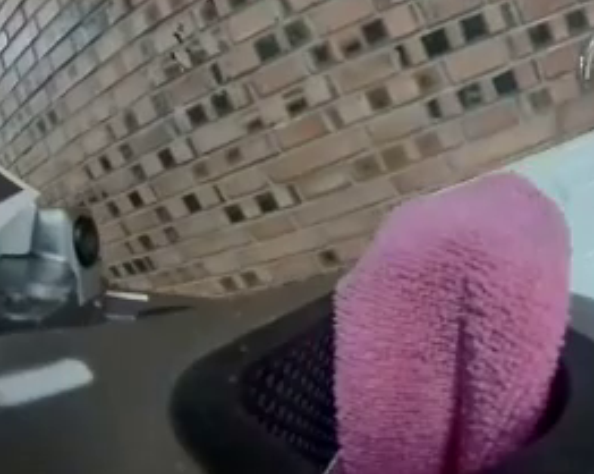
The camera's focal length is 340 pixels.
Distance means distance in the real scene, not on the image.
The distance of point [125, 109] from point [153, 146] is about 11 cm.
Point [311, 255] lies at roughly 86 cm from the camera.
From the lens, point [592, 3] is about 35 cm away.
The picture puts point [477, 51] at a depth of 48 cm.
